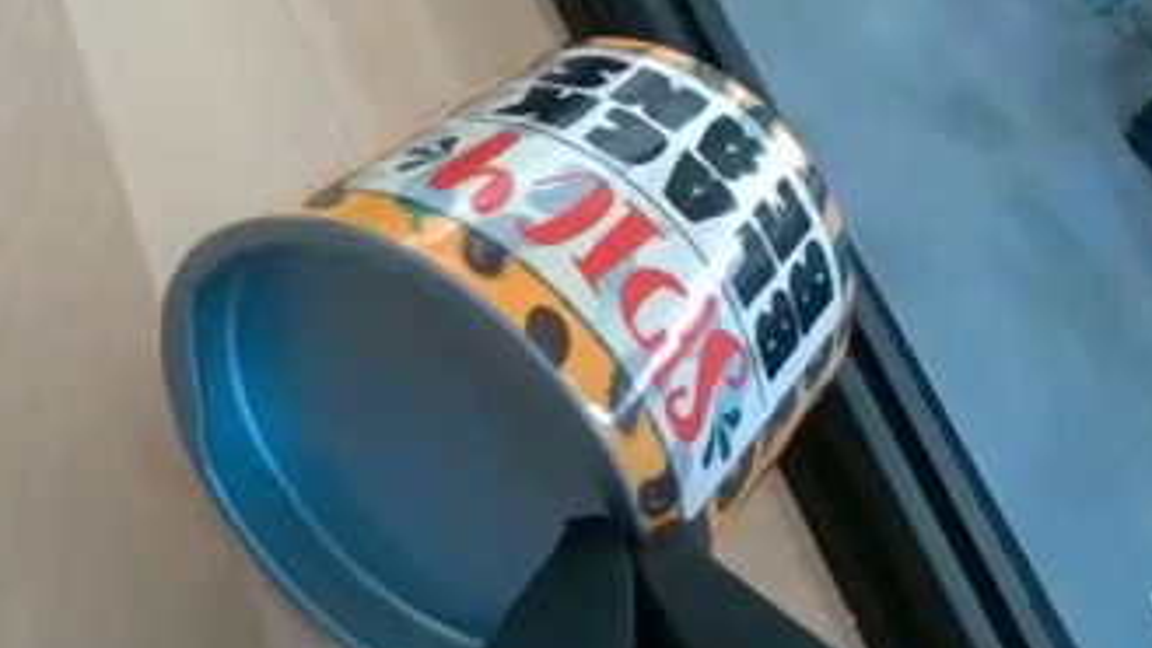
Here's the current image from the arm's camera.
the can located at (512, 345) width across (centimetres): 4.6
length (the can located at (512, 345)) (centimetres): 8.4
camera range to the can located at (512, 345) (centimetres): 10.8
